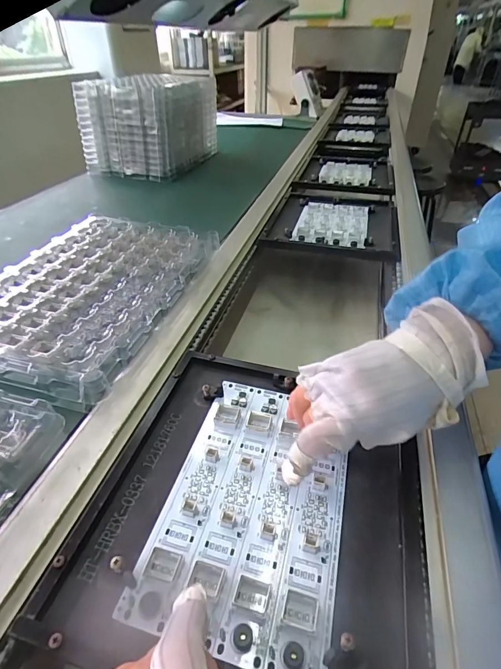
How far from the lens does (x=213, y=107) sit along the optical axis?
1031 mm

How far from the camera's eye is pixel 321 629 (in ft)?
0.741

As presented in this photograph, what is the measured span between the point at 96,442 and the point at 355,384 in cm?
21.9

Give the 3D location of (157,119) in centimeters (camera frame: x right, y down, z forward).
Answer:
(-19.6, -45.3, 79.4)

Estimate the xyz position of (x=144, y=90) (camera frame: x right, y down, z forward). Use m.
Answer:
(-0.216, -0.499, 0.772)

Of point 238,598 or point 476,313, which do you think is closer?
point 238,598

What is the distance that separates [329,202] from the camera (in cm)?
79.0

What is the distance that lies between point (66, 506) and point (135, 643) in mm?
104

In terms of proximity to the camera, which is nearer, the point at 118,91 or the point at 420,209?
the point at 118,91

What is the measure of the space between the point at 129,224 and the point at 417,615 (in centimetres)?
56.2

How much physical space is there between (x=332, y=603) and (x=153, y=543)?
0.407 feet

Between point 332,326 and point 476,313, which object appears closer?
point 476,313

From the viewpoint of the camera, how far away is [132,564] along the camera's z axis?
25.3 centimetres

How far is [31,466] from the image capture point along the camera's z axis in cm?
29.7

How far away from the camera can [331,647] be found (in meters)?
0.221

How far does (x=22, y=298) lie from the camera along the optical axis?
0.425 m

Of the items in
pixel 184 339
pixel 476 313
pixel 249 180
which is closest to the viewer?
pixel 476 313

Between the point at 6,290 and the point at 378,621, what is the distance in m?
0.474

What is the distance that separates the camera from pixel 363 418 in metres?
0.248

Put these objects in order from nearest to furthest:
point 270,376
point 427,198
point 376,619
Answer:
point 376,619 < point 270,376 < point 427,198

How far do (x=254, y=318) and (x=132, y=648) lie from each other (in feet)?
1.669

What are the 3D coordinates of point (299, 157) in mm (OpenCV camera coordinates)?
(146, -525, 1121)

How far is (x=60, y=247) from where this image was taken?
51.4 cm
